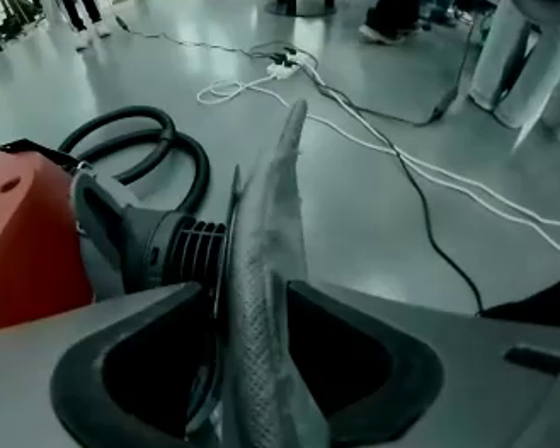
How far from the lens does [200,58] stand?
104.8 centimetres

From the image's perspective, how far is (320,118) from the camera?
0.797 m

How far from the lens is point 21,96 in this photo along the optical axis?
916 mm

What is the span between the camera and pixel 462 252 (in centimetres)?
55.6

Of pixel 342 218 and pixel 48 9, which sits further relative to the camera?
pixel 48 9

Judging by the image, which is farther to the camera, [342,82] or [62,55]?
[62,55]

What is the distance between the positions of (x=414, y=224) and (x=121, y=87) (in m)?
1.240

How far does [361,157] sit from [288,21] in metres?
1.324

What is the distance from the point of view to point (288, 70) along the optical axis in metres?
0.932

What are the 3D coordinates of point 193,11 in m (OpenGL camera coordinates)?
(-0.706, 1.769, -1.599)

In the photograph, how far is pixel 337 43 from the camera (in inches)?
45.59

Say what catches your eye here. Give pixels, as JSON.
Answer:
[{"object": "ribbed hose cuff", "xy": [191, 246]}]

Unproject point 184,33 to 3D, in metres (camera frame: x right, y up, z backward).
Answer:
(-0.602, 1.213, -1.280)

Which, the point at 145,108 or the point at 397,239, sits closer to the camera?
the point at 397,239

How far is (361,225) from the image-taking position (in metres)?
0.598

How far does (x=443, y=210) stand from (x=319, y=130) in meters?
0.423

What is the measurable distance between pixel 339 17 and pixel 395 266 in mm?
1757

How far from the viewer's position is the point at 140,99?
0.858 metres
